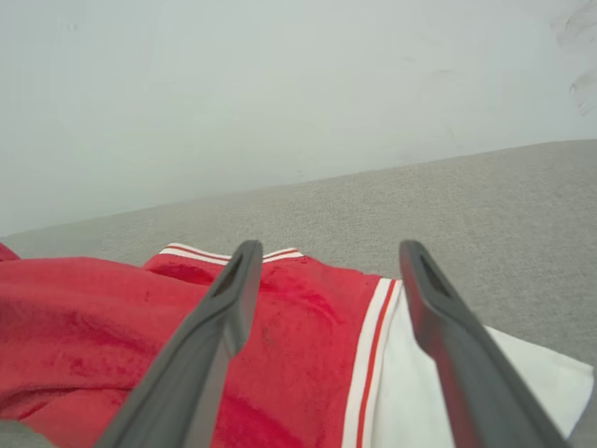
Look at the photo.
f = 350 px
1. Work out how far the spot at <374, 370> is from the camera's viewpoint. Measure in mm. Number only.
208
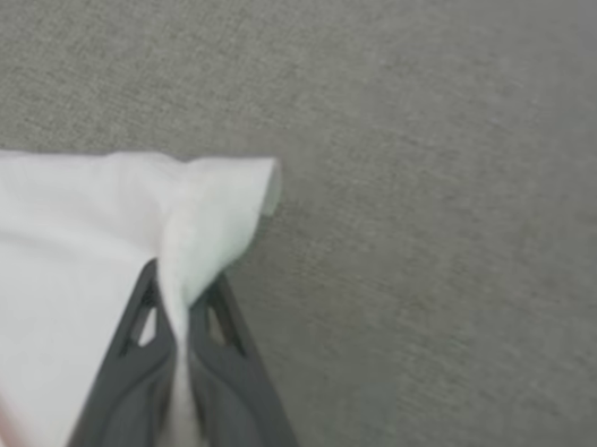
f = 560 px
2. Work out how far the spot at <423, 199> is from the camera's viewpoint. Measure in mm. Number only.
189
